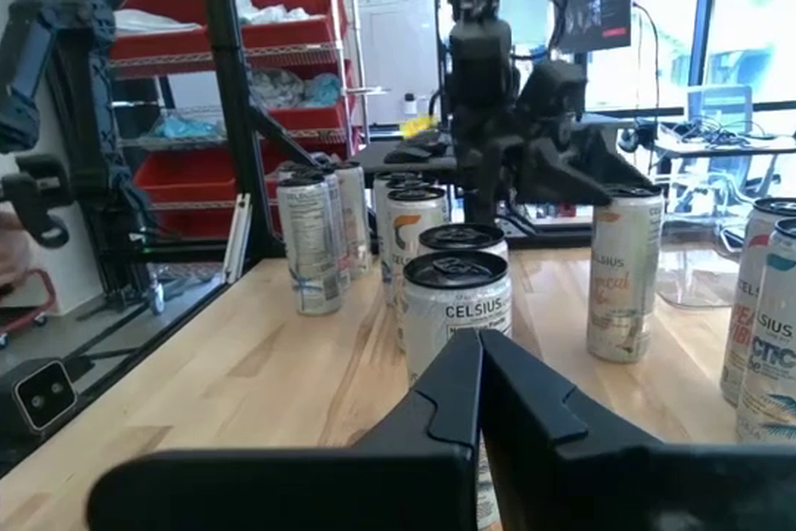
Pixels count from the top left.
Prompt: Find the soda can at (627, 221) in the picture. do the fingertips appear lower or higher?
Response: The fingertips are lower in the picture.

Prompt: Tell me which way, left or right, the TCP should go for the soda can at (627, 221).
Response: My answer: right.

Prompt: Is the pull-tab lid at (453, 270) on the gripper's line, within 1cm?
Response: no

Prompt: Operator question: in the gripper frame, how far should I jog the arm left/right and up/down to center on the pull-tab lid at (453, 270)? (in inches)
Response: It's 0.2in left and 1.0in down in the gripper's frame.

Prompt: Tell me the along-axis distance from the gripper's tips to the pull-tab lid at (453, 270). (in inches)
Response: 4.6in forward.

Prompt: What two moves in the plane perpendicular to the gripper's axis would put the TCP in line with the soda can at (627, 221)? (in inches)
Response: The in-plane displacement from the gripper axis to the soda can at (627, 221) amounts to 5.5in right and 1.8in down.

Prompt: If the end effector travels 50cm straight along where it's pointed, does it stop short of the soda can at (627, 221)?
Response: no

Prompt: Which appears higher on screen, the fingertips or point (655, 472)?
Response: In the frame, the fingertips appear higher than point (655, 472).

